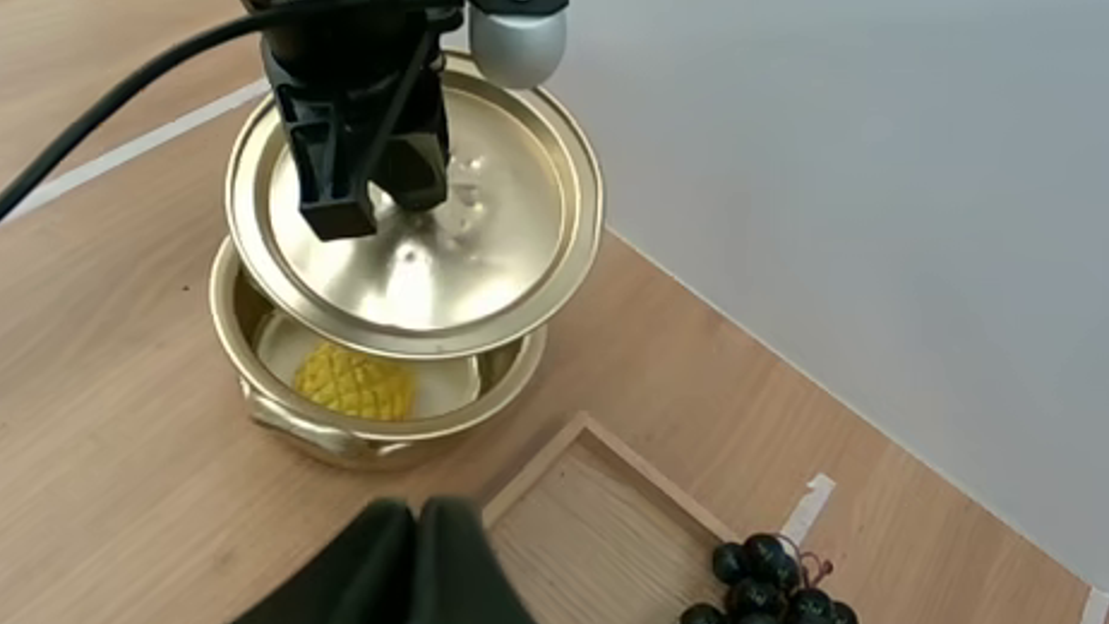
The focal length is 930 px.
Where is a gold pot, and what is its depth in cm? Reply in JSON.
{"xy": [502, 378], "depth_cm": 44.6}
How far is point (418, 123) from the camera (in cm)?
34.7
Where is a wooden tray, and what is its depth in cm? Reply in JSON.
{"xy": [603, 546], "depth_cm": 47.3}
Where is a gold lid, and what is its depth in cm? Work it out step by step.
Position in the image: (459, 277)
Edges: (243, 259), (599, 170)
Apparent span = sqrt((599 - 243)^2 + (259 - 170)^2) = 367 px
True span ≈ 16.9 cm
Depth = focal length * true span / apparent span = 930 * 16.9 / 367 = 42.8 cm
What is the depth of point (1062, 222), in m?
0.442
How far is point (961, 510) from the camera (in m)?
0.551
